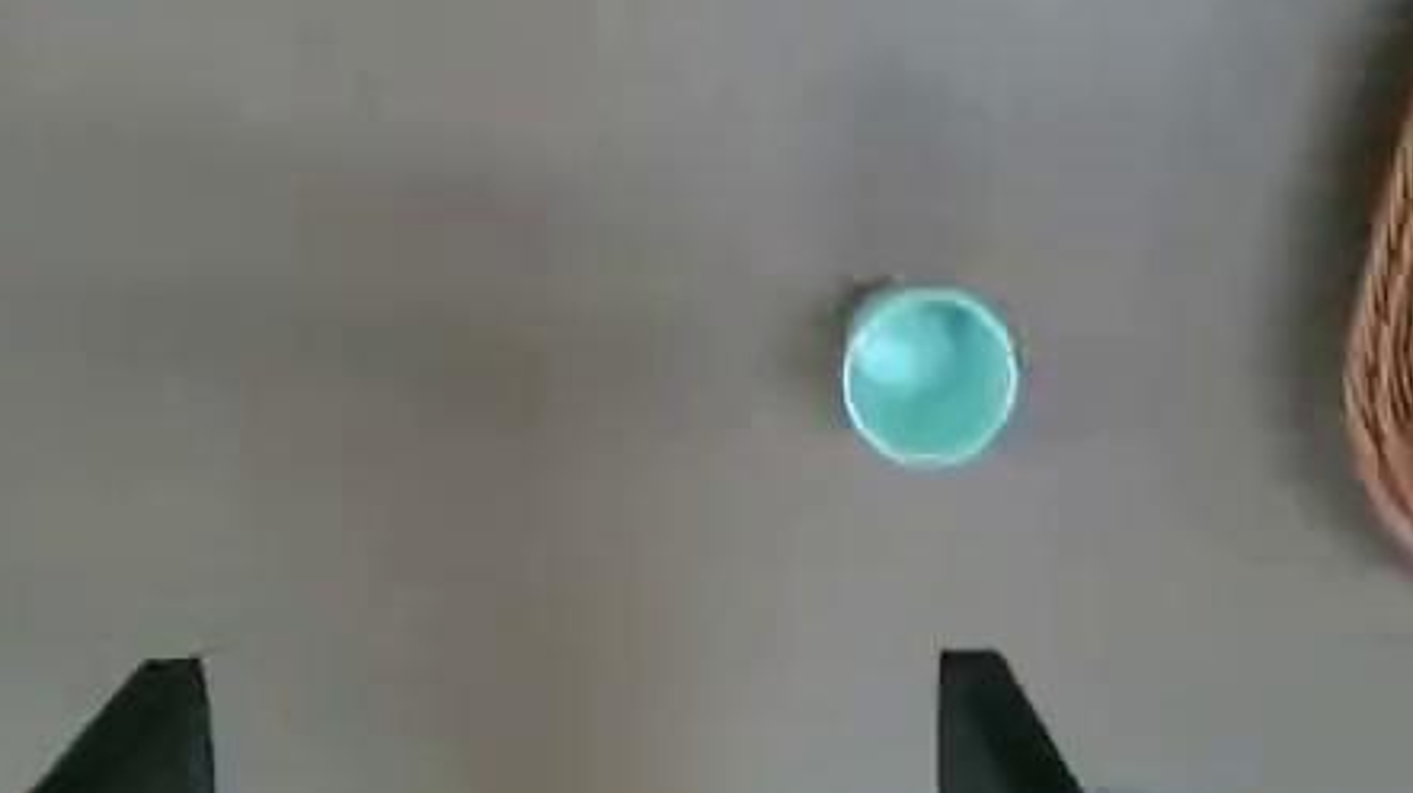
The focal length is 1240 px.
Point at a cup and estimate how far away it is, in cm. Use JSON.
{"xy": [928, 372], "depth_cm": 61.8}
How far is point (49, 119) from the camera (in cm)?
63.8
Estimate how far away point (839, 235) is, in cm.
62.3
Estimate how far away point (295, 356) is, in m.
0.649
